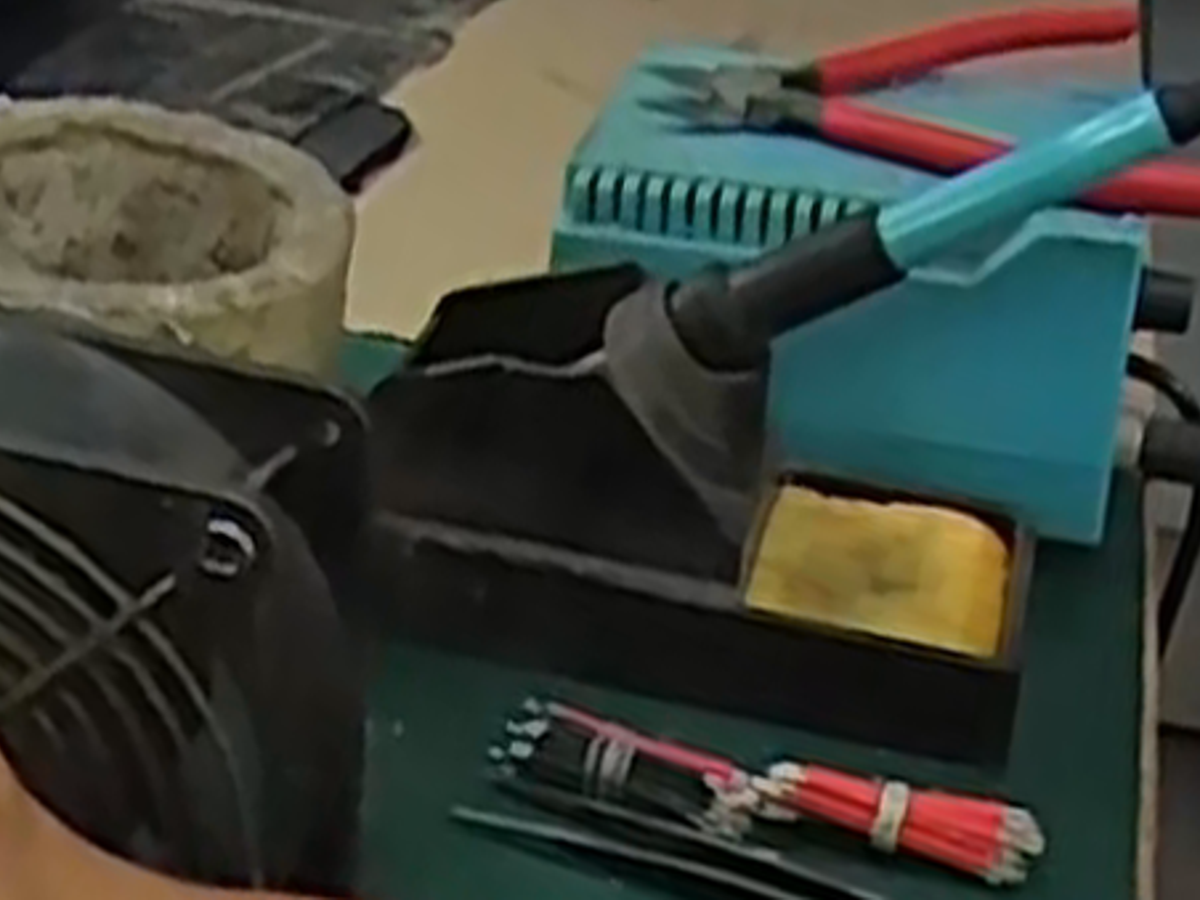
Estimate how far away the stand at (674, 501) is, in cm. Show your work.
Endpoints: (372, 496), (1018, 643)
True size: about 14.8 cm
Size in the image = sqrt((1018 - 372)^2 + (643 - 496)^2) = 663 px
Focal length: about 2080 px
Distance from the camera = focal length * true size / size in the image = 2080 * 14.8 / 663 = 46.4 cm
